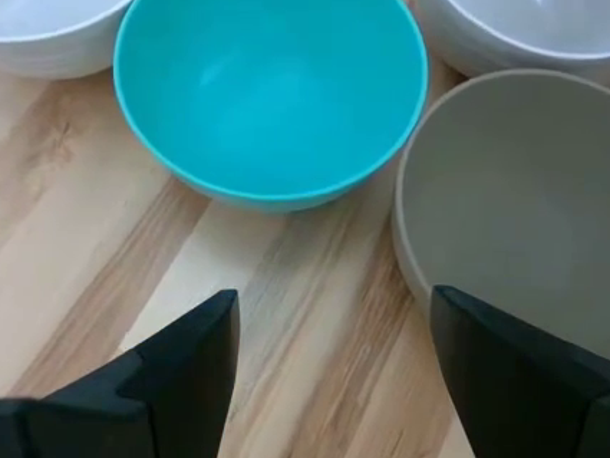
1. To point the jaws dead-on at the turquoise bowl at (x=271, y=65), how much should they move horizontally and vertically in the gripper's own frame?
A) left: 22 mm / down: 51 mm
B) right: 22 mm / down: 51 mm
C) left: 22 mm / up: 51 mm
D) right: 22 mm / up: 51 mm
C
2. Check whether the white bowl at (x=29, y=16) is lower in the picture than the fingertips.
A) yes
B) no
B
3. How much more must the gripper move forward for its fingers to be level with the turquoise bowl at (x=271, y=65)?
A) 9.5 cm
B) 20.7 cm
B
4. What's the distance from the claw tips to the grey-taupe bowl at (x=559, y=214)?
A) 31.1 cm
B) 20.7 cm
B
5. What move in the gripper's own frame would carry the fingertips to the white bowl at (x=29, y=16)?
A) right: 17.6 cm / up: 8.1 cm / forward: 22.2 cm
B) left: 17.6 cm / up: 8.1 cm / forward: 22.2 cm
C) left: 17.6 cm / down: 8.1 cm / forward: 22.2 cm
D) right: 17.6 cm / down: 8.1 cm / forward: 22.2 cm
B
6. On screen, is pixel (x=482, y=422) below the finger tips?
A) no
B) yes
B
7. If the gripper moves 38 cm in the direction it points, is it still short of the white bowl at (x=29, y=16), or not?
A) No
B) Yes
A
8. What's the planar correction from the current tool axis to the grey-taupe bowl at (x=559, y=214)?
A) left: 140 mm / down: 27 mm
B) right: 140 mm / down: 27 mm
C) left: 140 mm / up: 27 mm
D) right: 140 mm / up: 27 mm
B
